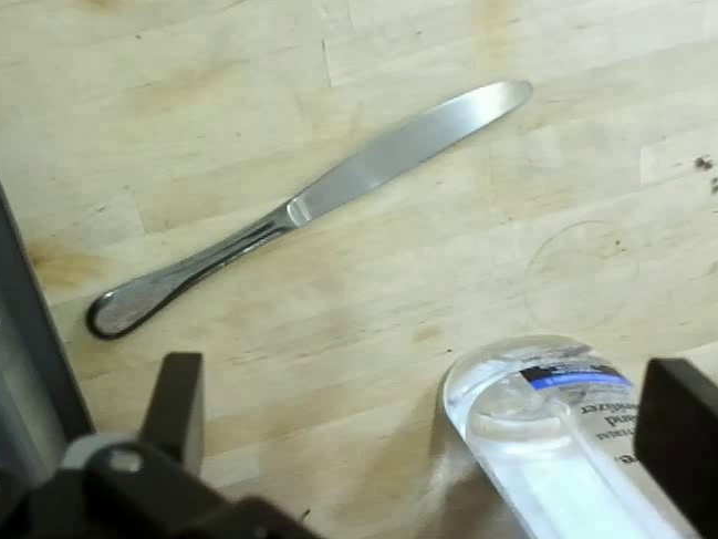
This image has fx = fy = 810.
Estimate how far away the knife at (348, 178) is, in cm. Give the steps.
True size ≈ 24.9 cm
Edge pixels: (89, 328), (519, 80)
Size in pixels = √((519 − 89)² + (328 − 80)²) = 496 px
Distance from the camera = focal length × true size / size in pixels = 810 × 24.9 / 496 = 40.7 cm
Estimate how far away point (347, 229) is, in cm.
42.0
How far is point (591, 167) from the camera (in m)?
0.427
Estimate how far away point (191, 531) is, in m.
0.093
